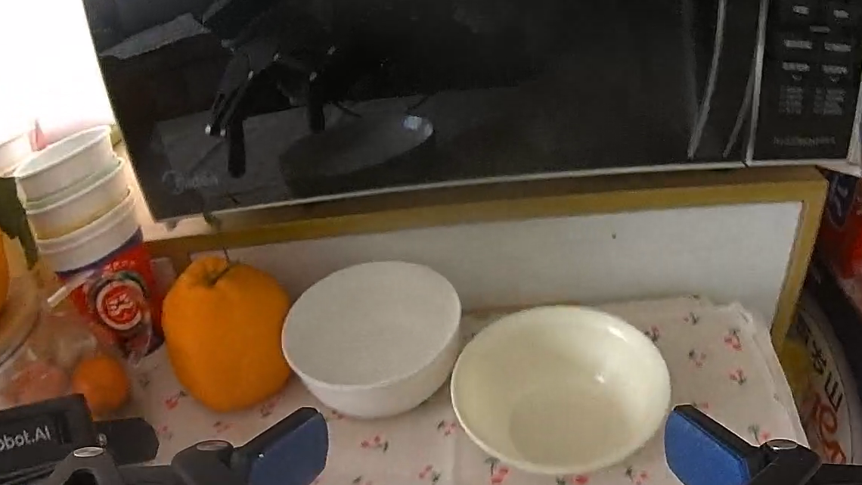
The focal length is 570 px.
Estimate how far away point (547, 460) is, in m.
0.298
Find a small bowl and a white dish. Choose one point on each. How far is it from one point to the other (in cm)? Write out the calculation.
Small bowl: at (556, 391), depth ≈ 33.5 cm
White dish: at (367, 337), depth ≈ 36.0 cm
Offset in the image plane ≈ 12.4 cm
Depth offset = 36.0 - 33.5 = 2.5 cm
Total distance = sqrt(offset in the image plane^2 + depth offset^2) = sqrt(12.4^2 + 2.5^2) = 12.6 cm
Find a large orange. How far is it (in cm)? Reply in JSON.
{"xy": [224, 313], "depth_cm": 30.3}
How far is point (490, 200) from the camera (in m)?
0.369
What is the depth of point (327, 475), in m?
0.299
